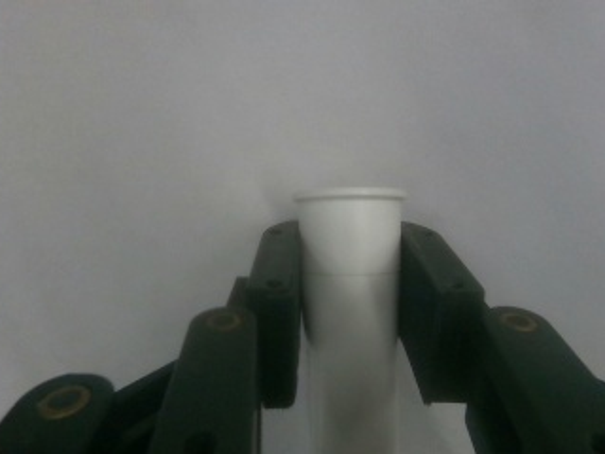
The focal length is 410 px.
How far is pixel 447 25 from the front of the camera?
119mm

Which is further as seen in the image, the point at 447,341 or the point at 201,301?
the point at 201,301

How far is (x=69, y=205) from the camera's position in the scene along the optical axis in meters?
0.112

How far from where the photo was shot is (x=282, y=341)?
70 millimetres

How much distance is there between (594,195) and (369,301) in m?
0.083

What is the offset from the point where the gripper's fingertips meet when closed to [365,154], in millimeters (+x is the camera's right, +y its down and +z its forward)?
(7, -29, 3)

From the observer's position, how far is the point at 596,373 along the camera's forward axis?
11.2cm

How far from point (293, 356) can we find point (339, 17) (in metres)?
0.096

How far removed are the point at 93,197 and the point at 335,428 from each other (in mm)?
85

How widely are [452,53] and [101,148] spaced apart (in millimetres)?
103

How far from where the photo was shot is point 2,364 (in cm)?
10.9

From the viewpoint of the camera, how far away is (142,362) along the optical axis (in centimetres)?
11.0

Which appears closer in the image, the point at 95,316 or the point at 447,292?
the point at 447,292

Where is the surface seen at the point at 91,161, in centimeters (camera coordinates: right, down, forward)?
(-5.8, -1.8, 11.3)

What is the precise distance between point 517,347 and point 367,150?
0.069 meters

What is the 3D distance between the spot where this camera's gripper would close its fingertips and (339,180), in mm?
22

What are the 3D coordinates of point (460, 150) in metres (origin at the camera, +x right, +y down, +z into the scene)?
(0.045, -0.022, 0.116)

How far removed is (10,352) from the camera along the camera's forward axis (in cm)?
10.9

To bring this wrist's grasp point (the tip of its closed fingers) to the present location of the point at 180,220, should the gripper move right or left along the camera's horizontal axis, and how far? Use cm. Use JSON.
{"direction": "left", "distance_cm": 4.4}

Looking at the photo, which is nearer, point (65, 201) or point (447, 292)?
point (447, 292)

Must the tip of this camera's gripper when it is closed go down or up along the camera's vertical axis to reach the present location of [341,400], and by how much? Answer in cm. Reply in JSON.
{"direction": "down", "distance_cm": 2.7}

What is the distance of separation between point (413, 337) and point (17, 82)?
0.122 metres

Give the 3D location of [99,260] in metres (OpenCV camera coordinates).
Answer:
(-0.055, 0.009, 0.111)

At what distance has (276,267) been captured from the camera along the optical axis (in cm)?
7.7

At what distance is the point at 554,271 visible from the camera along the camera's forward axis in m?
0.114
